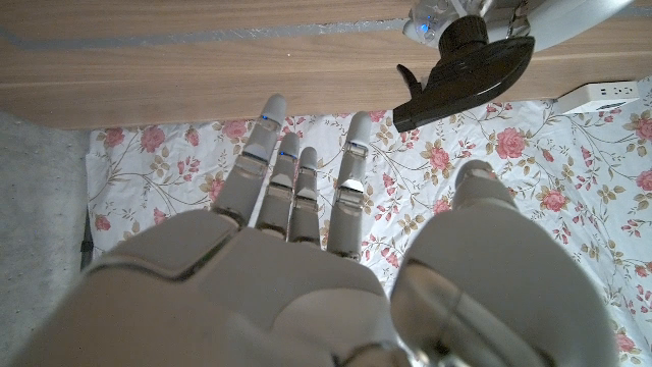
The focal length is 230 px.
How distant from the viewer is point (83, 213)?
0.569 m

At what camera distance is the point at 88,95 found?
1.402 ft

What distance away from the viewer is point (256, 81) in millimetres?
433

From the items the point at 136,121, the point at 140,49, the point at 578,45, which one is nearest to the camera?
the point at 140,49

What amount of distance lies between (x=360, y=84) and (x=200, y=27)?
11.51 inches

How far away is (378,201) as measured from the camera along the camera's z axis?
593mm

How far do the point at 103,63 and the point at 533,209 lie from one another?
0.962 m

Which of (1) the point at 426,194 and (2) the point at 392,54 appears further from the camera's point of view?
(1) the point at 426,194

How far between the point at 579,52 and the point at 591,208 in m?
0.410

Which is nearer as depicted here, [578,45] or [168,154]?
[578,45]

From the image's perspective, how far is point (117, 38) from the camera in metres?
0.316

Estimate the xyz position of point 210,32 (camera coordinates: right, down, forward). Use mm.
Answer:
(-170, -209, 321)

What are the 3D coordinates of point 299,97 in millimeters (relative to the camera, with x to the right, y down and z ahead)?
(-69, -193, 503)

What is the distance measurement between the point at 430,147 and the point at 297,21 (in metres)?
0.444

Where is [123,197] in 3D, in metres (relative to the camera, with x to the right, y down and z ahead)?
(-0.500, 0.013, 0.549)

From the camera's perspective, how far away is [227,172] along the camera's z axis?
22.97 inches

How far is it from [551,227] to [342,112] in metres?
0.622

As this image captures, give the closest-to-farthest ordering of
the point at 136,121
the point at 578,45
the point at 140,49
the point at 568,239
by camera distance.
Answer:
the point at 140,49
the point at 578,45
the point at 136,121
the point at 568,239

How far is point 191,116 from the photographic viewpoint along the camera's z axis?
0.539m

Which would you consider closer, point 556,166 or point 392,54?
point 392,54

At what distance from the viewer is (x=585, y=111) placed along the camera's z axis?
24.12 inches

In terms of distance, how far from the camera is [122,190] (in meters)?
0.551

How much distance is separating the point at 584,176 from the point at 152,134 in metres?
1.159
